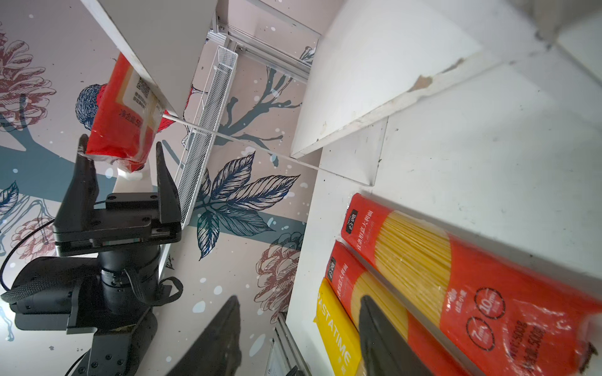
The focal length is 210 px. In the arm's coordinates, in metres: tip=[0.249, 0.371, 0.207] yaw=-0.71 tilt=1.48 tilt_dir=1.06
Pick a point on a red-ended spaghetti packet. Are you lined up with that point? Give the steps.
Red-ended spaghetti packet: at (511, 316)
Going straight down, the gripper lands at: (527, 352)
Offset right in the image: about 0.006 m (measured in the arm's xy plane; from this camera angle, the point appears left of the landing spot)
Offset up in the image: about 0.019 m
Image right, in the arm's axes = (cos(yaw), sin(yaw)) = (cos(-0.71), sin(-0.71)) = (0.758, -0.652)
Image up, in the arm's axes = (-sin(yaw), cos(yaw)) = (0.652, 0.758)
Move = offset right * image right + offset up * image up = 0.006 * (0.758, -0.652) + 0.019 * (0.652, 0.758) = (0.017, 0.010) m
New position = tip + move = (0.249, 0.371) + (0.017, 0.010) = (0.266, 0.381) m
Length of the move = sqrt(0.017^2 + 0.010^2) = 0.01972 m
Lined up (within 0.02 m)? 0.01972 < 0.02, so yes
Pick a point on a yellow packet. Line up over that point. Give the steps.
Yellow packet: at (337, 329)
Going straight down, the gripper lands at: (527, 352)
Offset right in the image: about -0.223 m
Offset up in the image: about 0.080 m
Image right, in the arm's axes = (cos(yaw), sin(yaw)) = (cos(-0.71), sin(-0.71)) = (0.758, -0.652)
Image up, in the arm's axes = (-sin(yaw), cos(yaw)) = (0.652, 0.758)
Move = offset right * image right + offset up * image up = -0.223 * (0.758, -0.652) + 0.080 * (0.652, 0.758) = (-0.117, 0.206) m
New position = tip + move = (0.249, 0.371) + (-0.117, 0.206) = (0.132, 0.577) m
Length of the move = sqrt((-0.117)^2 + 0.206^2) = 0.237 m
Lined up already (within 0.02 m)? 0.237 >= 0.02, so no
